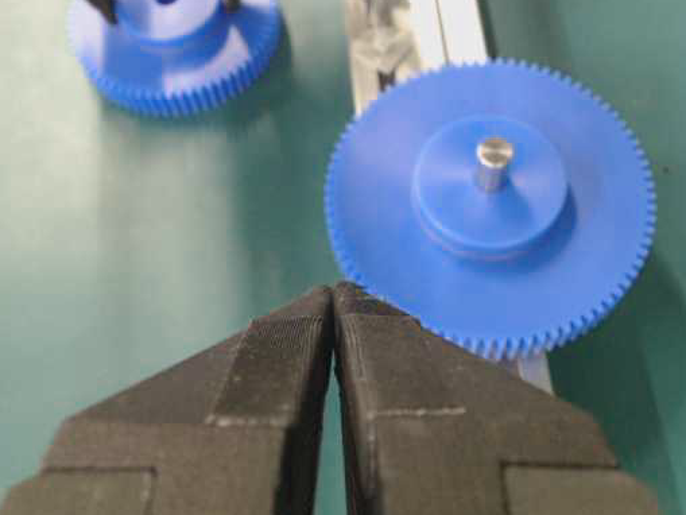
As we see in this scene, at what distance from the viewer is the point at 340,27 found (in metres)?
0.420

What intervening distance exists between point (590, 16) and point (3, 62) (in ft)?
0.916

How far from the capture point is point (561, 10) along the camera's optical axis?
41.5 cm

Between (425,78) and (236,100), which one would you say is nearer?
(425,78)

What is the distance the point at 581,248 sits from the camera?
31.0 centimetres

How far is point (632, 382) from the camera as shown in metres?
0.339

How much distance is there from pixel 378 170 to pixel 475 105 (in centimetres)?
4.6

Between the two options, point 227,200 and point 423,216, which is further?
point 227,200

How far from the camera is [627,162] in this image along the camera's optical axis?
32.2 centimetres

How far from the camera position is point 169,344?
35.7 cm

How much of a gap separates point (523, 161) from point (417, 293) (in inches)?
2.39

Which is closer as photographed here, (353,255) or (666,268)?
(353,255)

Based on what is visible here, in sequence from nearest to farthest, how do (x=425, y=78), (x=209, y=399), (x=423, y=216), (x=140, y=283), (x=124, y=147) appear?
(x=209, y=399)
(x=423, y=216)
(x=425, y=78)
(x=140, y=283)
(x=124, y=147)

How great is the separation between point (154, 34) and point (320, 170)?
0.096 meters

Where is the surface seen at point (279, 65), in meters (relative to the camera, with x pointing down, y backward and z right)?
(-0.090, -0.412, -0.030)

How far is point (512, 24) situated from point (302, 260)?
0.502ft

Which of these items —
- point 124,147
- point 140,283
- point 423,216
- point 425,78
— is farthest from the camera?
point 124,147

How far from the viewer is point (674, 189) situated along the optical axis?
373mm

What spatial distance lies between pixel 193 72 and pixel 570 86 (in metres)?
0.166

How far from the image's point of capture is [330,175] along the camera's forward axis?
327mm

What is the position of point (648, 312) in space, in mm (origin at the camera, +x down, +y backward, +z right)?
(22, -351, 123)

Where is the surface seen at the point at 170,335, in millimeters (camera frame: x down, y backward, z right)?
(32, -359, -71)

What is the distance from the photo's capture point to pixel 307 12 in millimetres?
424
